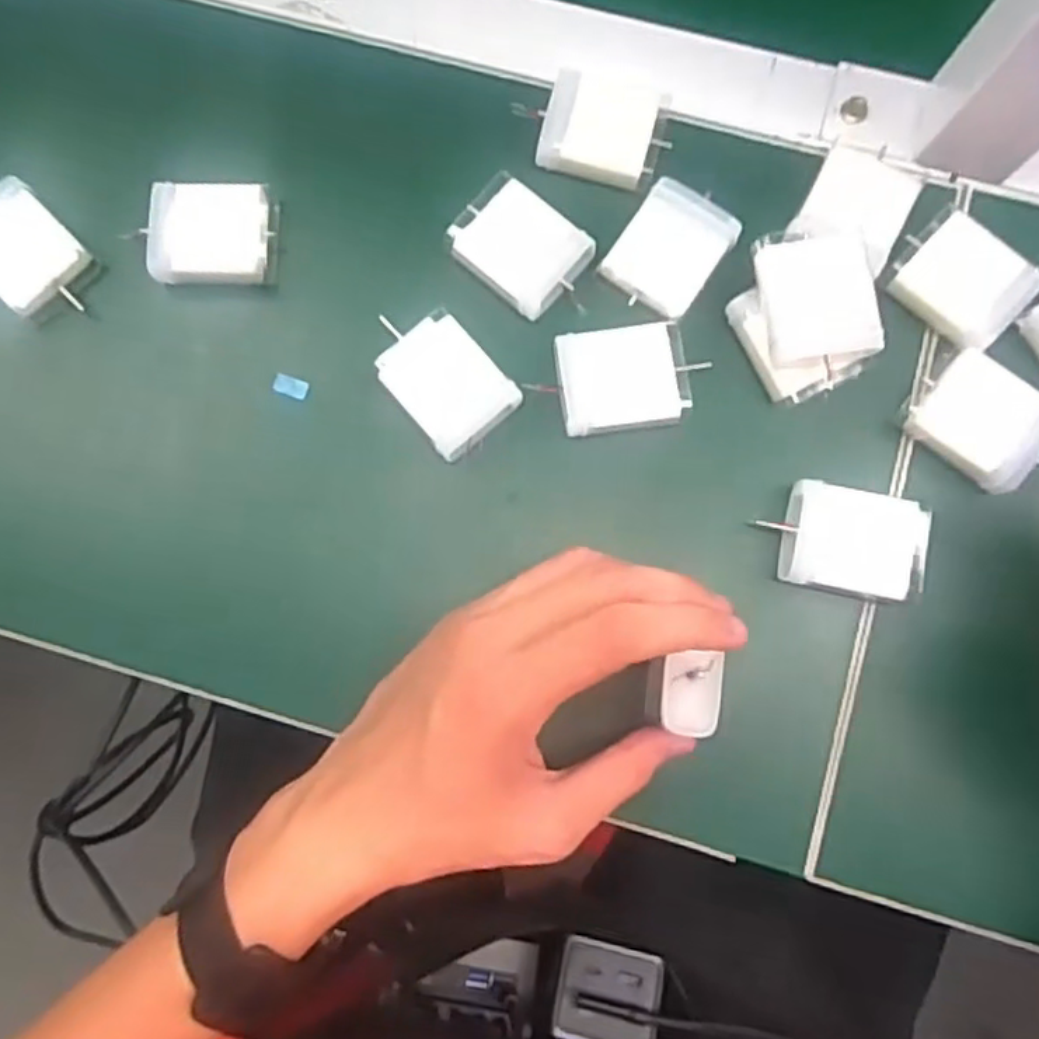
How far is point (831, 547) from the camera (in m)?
0.338
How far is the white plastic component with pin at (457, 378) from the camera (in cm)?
36.4
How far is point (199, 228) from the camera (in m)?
0.368
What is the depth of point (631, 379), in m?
0.352
